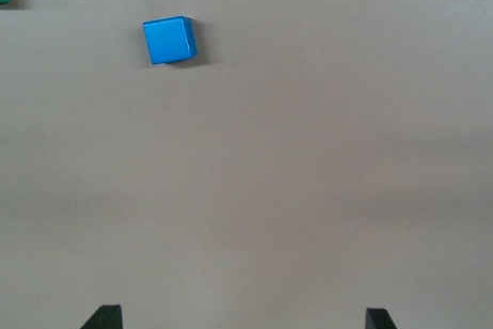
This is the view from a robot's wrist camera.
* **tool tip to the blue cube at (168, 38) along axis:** 0.352 meters
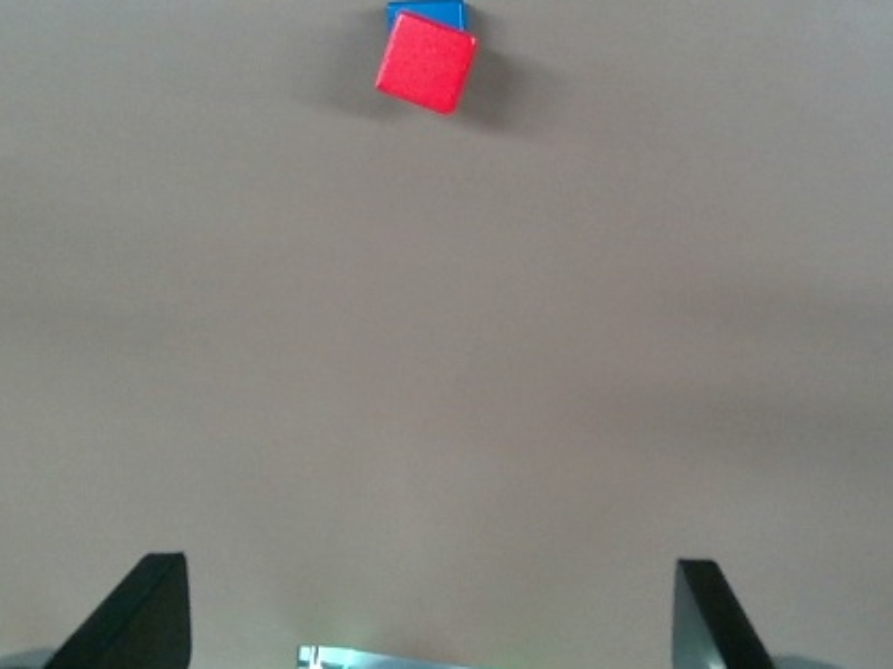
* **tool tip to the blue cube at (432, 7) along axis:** 0.397 meters
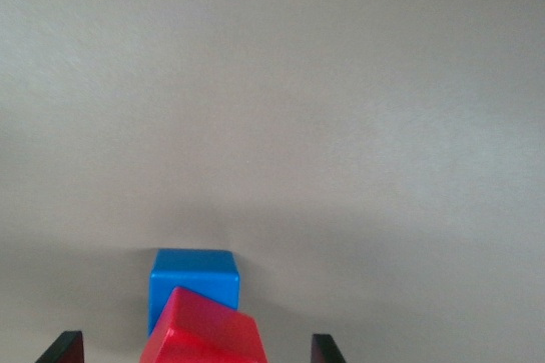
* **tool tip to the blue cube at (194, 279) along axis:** 0.051 meters
